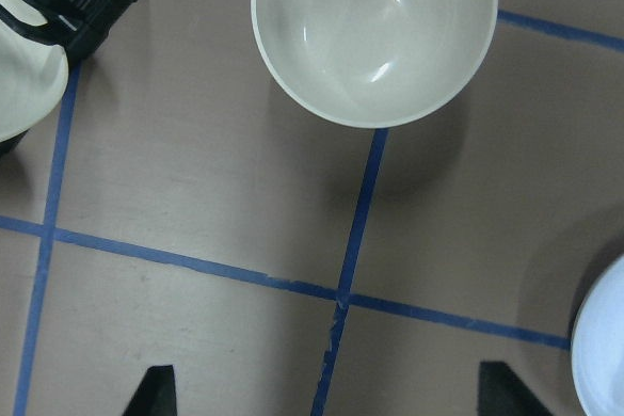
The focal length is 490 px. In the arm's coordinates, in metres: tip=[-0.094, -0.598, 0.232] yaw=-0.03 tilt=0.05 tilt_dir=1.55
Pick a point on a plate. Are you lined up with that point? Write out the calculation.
Plate: at (3, 79)
Where the gripper would land: (304, 250)
Offset right in the image ≈ -0.200 m
Offset up in the image ≈ 0.129 m
Image right, in the arm's axes = (cos(yaw), sin(yaw)) = (cos(-0.03), sin(-0.03)) = (1.000, -0.030)
Image up, in the arm's axes = (-sin(yaw), cos(yaw)) = (0.030, 1.000)
Move = offset right × image right + offset up × image up = -0.200 × (1.000, -0.030) + 0.129 × (0.030, 1.000) = (-0.196, 0.135) m
New position = tip + move = (-0.094, -0.598) + (-0.196, 0.135) = (-0.290, -0.463) m
Length of the move = √((-0.196)² + 0.135²) = 0.238 m
Lined up (within 0.02 m)? 0.238 ≥ 0.02, so no
